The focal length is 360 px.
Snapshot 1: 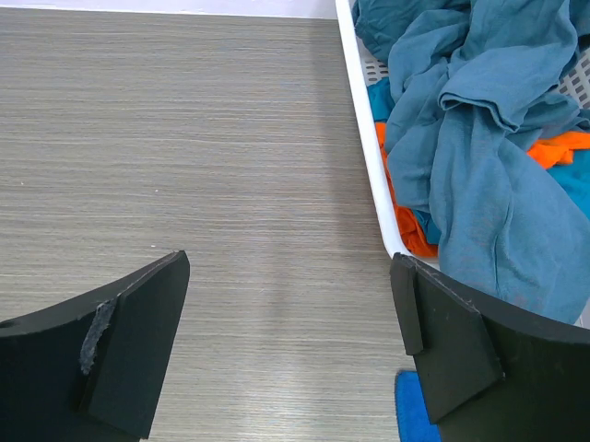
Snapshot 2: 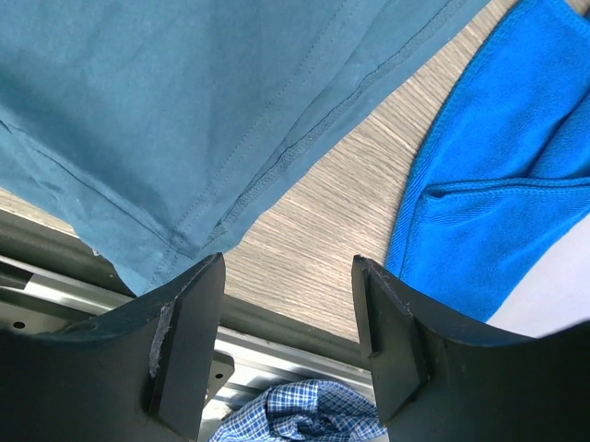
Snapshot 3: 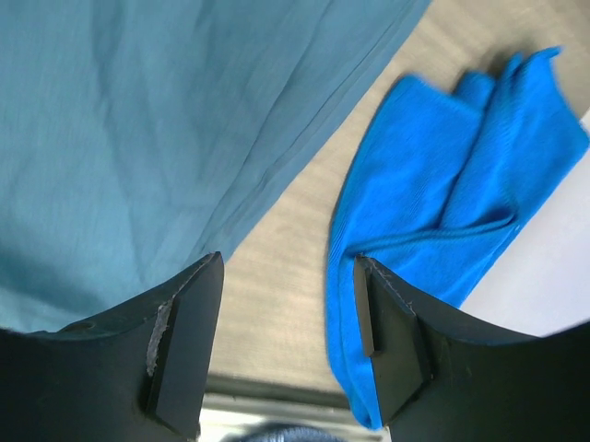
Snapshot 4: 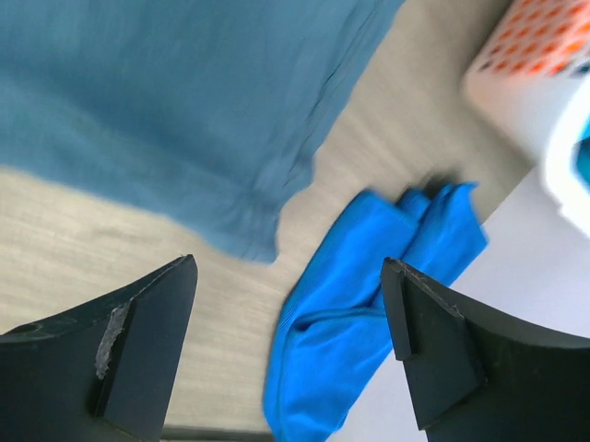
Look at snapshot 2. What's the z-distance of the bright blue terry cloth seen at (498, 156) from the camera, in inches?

9.3 in

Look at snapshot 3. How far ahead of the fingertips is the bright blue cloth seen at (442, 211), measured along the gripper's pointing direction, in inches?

3.6 in

